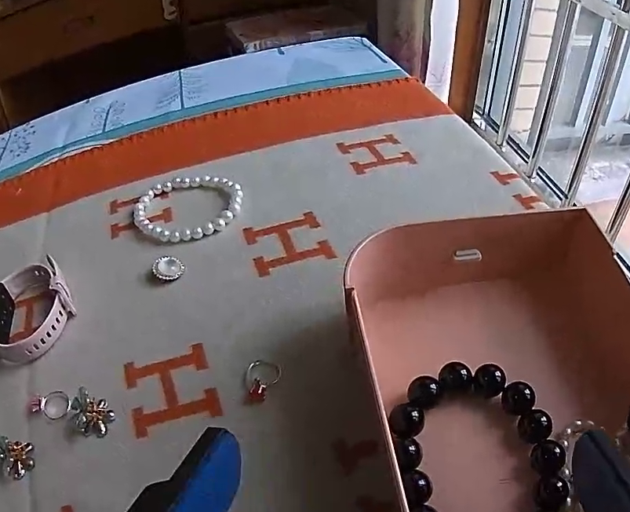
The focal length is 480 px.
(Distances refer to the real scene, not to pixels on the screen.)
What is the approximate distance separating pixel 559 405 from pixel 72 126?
1.614ft

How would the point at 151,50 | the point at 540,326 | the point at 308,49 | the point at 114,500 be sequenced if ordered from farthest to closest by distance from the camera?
the point at 151,50
the point at 308,49
the point at 540,326
the point at 114,500

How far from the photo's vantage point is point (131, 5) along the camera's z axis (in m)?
0.945

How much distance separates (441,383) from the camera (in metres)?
0.202

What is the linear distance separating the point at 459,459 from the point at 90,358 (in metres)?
0.197

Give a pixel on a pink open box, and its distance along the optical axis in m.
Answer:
(486, 267), 0.241 m

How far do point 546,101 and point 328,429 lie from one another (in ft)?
2.535

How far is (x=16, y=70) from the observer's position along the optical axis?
3.109ft

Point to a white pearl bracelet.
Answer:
[188,208]

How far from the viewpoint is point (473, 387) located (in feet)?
0.661

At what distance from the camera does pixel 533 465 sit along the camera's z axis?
0.564 feet

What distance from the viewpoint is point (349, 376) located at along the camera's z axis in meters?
0.223

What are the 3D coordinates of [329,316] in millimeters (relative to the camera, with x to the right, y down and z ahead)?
(8, 31, 249)

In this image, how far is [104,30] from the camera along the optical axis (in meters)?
0.963

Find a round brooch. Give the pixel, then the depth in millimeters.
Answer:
[166,268], 279 millimeters

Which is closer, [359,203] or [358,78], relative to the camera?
[359,203]

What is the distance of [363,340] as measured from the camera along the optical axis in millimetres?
180

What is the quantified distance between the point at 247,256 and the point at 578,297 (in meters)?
0.189

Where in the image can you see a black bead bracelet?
(482, 475)

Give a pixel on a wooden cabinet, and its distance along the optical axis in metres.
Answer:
(90, 20), 0.935 metres

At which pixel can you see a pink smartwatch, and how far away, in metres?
[27, 310], 0.273 metres

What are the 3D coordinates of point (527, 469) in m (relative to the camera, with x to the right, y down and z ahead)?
(0.088, 0.090, 0.175)

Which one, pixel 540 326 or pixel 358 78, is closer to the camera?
pixel 540 326
